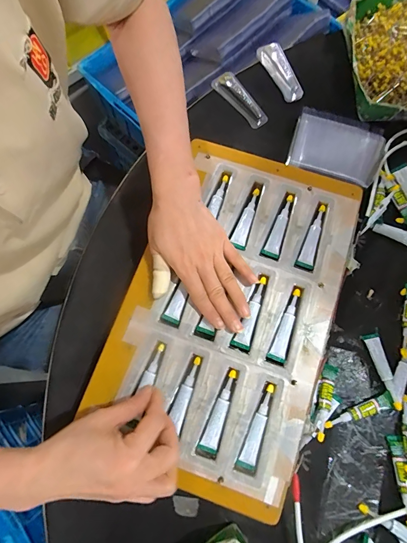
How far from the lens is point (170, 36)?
343mm

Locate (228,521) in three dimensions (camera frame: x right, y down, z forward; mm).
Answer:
(27, 271, 352)

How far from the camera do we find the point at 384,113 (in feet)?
1.521

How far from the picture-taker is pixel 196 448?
0.335 meters

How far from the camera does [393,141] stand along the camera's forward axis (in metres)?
0.472

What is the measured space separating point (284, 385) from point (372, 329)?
0.145 meters

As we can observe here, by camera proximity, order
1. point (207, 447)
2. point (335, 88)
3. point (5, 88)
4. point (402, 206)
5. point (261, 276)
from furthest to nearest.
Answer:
point (335, 88) > point (402, 206) > point (261, 276) > point (207, 447) > point (5, 88)

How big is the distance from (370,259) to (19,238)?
40.7 cm

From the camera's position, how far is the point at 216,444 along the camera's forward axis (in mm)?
337

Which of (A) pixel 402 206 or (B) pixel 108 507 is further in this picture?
(A) pixel 402 206

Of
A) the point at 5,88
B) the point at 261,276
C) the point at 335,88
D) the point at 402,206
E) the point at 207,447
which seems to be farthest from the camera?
the point at 335,88

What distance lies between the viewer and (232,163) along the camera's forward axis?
1.390 feet

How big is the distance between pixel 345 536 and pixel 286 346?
20.7cm

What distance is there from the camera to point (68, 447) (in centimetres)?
27.0

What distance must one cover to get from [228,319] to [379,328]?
200mm

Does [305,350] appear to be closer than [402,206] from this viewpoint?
Yes

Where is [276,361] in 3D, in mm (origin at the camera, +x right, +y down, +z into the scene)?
(81, 100, 359)

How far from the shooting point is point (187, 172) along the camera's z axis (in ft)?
1.129

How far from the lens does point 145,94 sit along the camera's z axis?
33.6cm

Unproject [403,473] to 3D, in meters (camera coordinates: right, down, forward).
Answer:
(0.217, 0.218, 0.351)

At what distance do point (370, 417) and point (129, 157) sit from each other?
74.6 centimetres

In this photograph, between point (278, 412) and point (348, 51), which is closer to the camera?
point (278, 412)

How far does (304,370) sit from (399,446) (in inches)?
5.42
